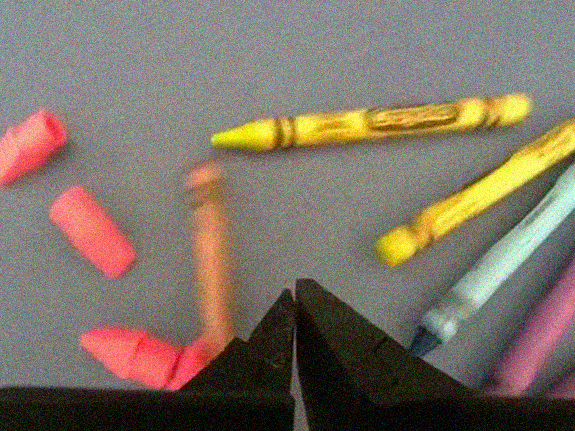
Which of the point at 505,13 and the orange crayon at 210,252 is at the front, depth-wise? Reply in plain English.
Closer: the orange crayon at 210,252
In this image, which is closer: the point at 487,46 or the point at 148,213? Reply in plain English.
Going with the point at 148,213.
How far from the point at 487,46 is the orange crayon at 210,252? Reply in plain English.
Best guess: 11.0 cm.
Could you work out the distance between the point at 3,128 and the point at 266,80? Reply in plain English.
8.2 cm
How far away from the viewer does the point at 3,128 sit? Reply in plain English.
Close to 12.6 cm.
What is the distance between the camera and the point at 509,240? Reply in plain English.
12.7 cm or so.
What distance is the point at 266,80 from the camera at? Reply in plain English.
Close to 13.9 cm.
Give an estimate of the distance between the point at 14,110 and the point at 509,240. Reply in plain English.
Straight line: 14.8 cm.
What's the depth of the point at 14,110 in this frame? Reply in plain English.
Roughly 12.8 cm from the viewpoint.
